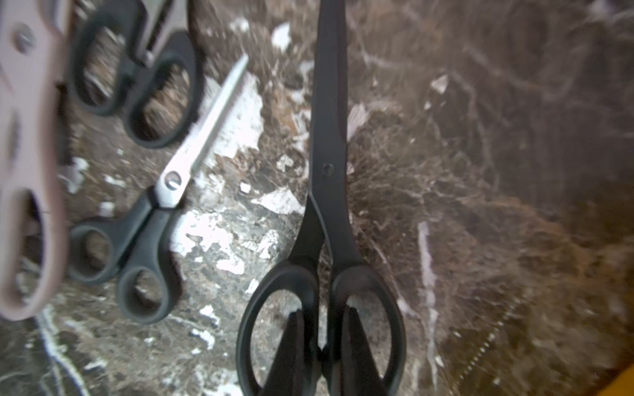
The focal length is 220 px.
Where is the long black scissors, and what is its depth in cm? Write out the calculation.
Position in the image: (130, 17)
Edge pixels: (67, 74), (202, 74)
Size in pixels = 202 - 67 = 135 px
Physical size ≈ 6.4 cm
Distance from the camera = focal length * physical size / size in pixels = 220 * 6.4 / 135 = 10.4 cm
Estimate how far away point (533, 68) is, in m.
0.091
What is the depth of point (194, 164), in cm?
10.5
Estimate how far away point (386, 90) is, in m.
0.097
